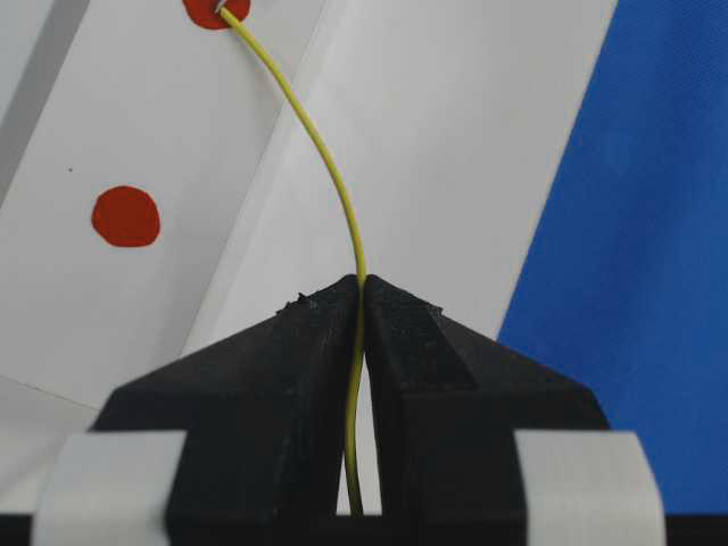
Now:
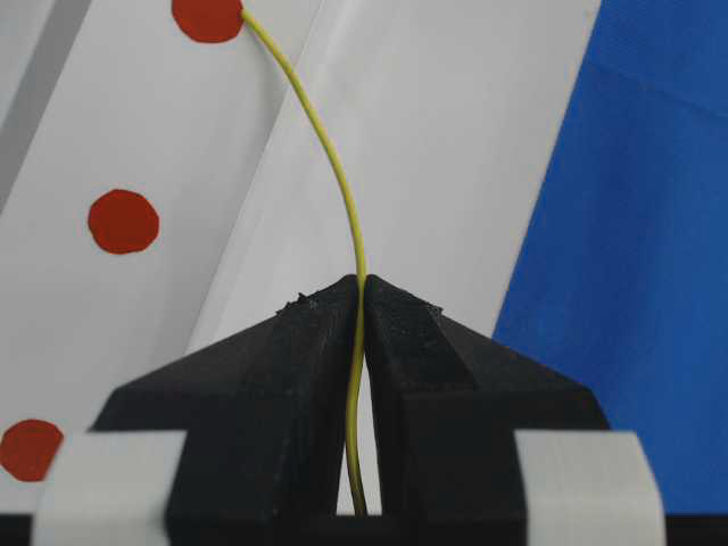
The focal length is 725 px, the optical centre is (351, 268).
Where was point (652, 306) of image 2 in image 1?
[714, 143]
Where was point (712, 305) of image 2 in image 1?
out of view
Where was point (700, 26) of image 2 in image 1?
out of view
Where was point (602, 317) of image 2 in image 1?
[665, 150]
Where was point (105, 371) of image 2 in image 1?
[196, 144]
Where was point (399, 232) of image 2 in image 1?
[474, 45]
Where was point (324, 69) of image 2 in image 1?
out of view
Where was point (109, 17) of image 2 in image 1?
out of view
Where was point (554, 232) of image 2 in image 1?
[621, 62]
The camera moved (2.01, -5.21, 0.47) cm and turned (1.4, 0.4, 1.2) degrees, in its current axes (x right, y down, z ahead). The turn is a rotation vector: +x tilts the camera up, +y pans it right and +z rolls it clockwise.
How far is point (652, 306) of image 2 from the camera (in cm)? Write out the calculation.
Same point in image 1: (714, 143)
Lens distortion: small
Without the rotation = (714, 143) rotated by (-1.4, -0.4, -1.2) degrees = (704, 154)
Parallax in y = 154 - 306 = -152 px
Pixels from centre = 154 - 268 = -114 px
Depth = (focal length · move down - pixels from centre · move ahead) / parallax = (725 · (-5.21) - (-114) · 0.47) / (-152) = (-3777.25 - (-53.58)) / (-152) = -3723.67 / (-152) = 24.5 cm
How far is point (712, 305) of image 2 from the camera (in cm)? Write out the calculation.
Same point in image 1: out of view, so can't triangulate
Estimated depth ≈ 24.7 cm
